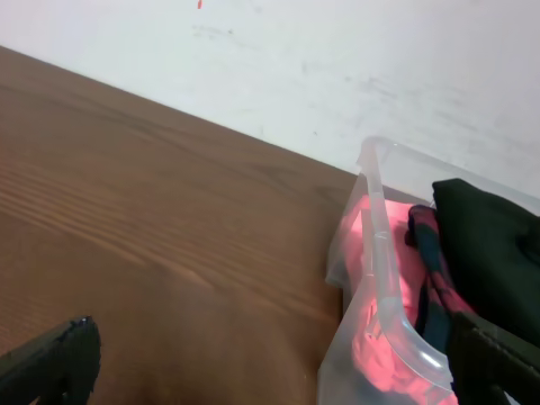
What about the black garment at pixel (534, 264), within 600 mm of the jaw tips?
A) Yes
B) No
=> A)
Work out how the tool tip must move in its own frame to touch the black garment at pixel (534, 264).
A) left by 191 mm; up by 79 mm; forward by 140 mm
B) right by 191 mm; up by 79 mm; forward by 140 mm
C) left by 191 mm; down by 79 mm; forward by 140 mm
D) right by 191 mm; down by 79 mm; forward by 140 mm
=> D)
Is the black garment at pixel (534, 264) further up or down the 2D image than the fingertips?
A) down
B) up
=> B)
